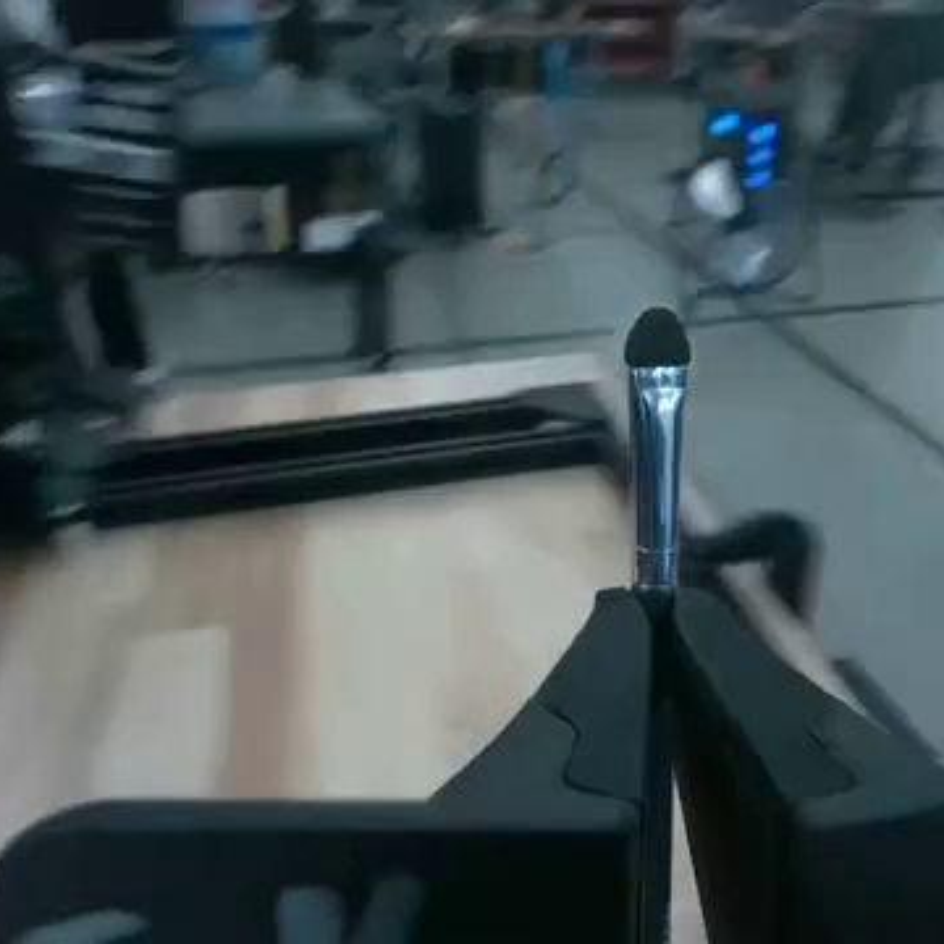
Horizontal and vertical move so the jaws point at the slim makeup brush at (654, 473)? left by 0 cm, up by 2 cm
Looking at this photo, what's the depth of the slim makeup brush at (654, 473)? 10 cm
